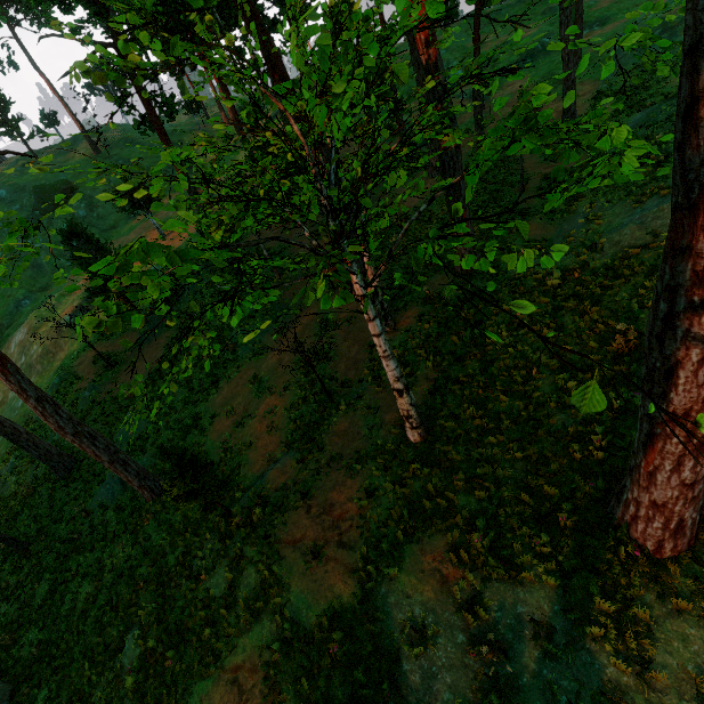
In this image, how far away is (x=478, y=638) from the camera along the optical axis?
284 inches

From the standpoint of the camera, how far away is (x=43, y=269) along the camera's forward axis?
158 feet

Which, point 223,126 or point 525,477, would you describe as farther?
point 525,477

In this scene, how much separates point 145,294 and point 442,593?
8327 millimetres

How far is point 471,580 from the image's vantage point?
7.69 metres

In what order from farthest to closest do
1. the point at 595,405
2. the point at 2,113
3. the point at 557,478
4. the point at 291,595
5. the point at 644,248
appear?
the point at 2,113 > the point at 644,248 > the point at 291,595 > the point at 557,478 > the point at 595,405

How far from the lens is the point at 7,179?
5820 cm

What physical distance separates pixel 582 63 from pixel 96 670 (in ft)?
65.1

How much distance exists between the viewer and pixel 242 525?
11713mm

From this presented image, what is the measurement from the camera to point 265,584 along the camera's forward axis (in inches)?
381

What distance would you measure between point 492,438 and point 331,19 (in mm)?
9815

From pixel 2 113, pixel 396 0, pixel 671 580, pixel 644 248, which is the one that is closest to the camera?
pixel 396 0

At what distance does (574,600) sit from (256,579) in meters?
7.65

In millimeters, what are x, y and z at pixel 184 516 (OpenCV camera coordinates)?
(-6730, 6597, 14709)

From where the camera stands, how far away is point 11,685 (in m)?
14.4

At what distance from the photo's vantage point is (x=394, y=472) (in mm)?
10413

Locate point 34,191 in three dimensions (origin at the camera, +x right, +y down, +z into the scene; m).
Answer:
(-44.75, -22.71, 51.51)

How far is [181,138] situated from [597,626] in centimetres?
7517

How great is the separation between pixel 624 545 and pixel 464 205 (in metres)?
13.6

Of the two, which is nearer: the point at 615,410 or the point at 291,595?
the point at 615,410

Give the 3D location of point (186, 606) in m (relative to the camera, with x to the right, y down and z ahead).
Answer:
(-4.92, 7.57, 10.91)

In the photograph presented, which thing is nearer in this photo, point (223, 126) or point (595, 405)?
point (595, 405)

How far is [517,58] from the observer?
39032 mm
